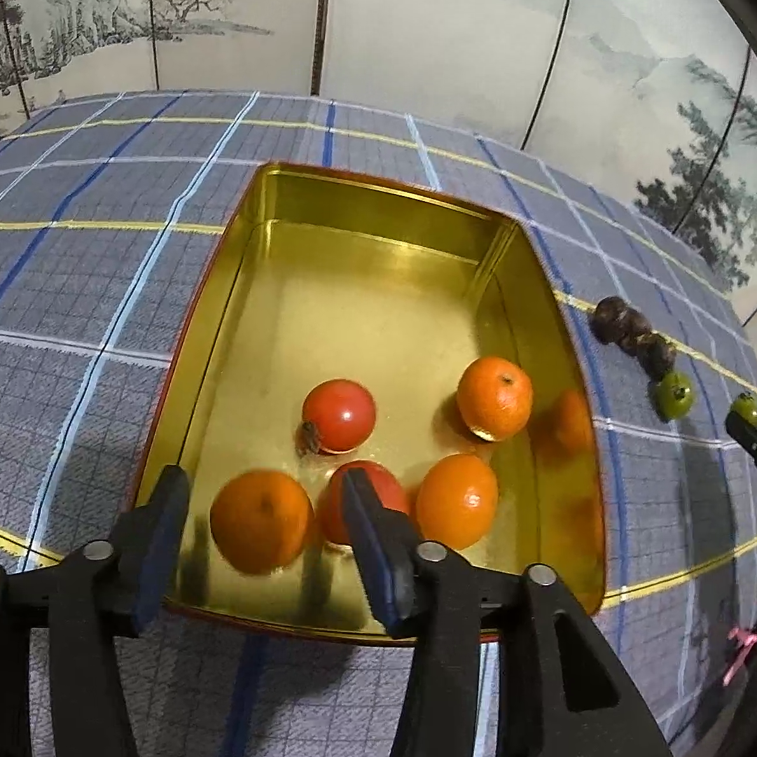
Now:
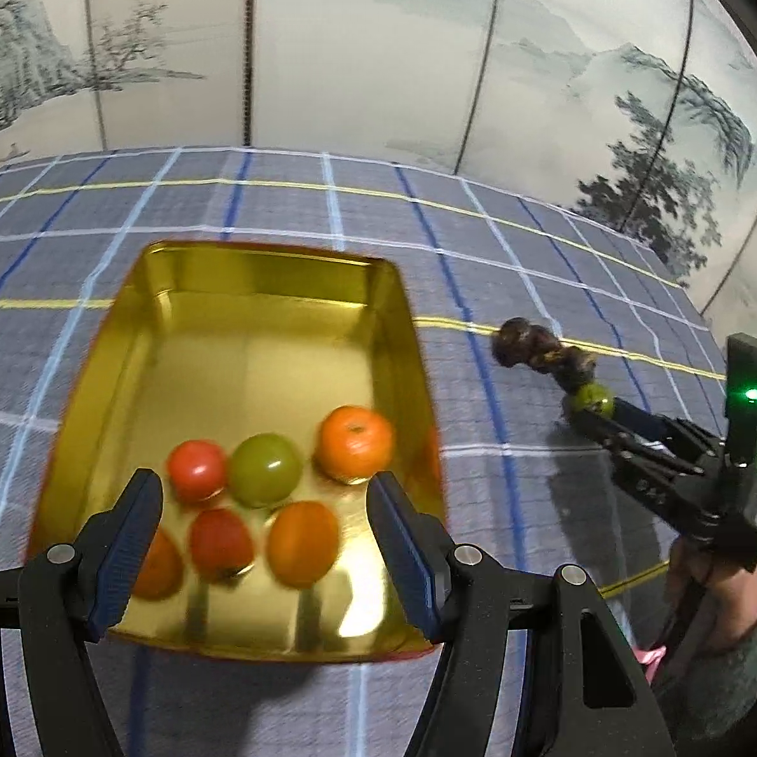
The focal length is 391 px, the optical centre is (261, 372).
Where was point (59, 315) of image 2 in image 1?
[141, 237]
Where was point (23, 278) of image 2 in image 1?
[94, 198]
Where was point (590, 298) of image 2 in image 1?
[660, 294]
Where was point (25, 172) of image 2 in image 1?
[84, 106]
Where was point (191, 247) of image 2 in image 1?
[311, 174]
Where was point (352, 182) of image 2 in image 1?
[440, 145]
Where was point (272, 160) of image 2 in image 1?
[356, 114]
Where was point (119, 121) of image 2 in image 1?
[177, 73]
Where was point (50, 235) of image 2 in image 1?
[123, 161]
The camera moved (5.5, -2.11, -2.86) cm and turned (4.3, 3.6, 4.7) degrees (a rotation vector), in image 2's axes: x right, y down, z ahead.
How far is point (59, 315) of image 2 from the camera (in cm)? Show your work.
Same point in image 1: (141, 237)
Lens distortion: too large to triangulate
Depth by eye ≈ 27.8 cm
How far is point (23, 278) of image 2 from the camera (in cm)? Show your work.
Same point in image 1: (94, 198)
Lens distortion: too large to triangulate
Depth by eye ≈ 30.8 cm
